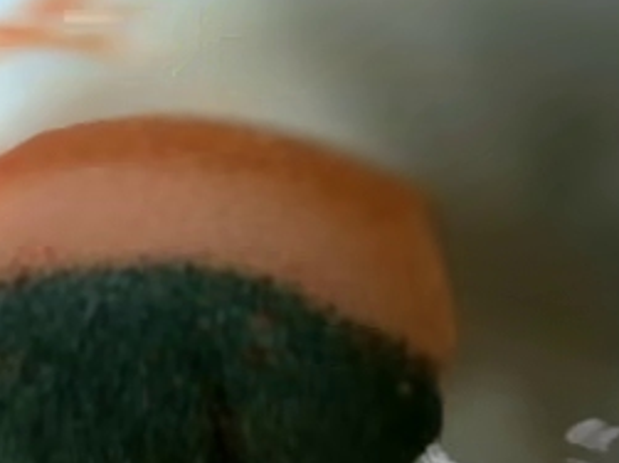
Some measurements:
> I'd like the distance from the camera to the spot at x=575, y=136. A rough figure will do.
About 9 cm.
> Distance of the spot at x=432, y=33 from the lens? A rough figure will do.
About 9 cm.
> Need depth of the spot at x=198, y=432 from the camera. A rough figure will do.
About 7 cm.
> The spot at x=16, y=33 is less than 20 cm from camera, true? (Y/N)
Y.
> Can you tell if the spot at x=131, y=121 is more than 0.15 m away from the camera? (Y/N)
N.
